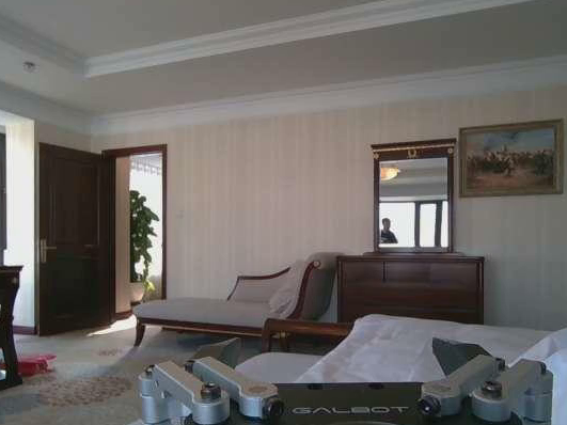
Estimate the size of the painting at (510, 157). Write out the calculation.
Actual size ≈ 58.9 cm
Edge pixels: (510, 123), (512, 194)
Size in pixels = √((512 − 510)² + (194 − 123)²) = 71 px
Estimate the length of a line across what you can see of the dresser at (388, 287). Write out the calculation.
Actual size ≈ 112.5 cm
Edge pixels: (337, 287), (482, 288)
Size in pixels = √((482 − 337)² + (288 − 287)²) = 145 px
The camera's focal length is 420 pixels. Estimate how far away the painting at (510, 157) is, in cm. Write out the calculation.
Distance = focal length × actual size / size in pixels = 420 × 58.9 / 71 = 348.4 cm
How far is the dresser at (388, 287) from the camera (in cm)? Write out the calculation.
Distance = focal length × actual size / size in pixels = 420 × 112.5 / 145 = 325.9 cm
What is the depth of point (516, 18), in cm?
279.1
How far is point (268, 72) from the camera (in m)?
3.63
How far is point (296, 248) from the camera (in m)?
4.13
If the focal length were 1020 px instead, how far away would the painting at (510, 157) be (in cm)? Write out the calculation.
Distance = focal length × actual size / size in pixels = 1020 × 58.9 / 71 = 846.2 cm
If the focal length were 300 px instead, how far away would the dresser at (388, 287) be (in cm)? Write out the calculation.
Distance = focal length × actual size / size in pixels = 300 × 112.5 / 145 = 232.8 cm
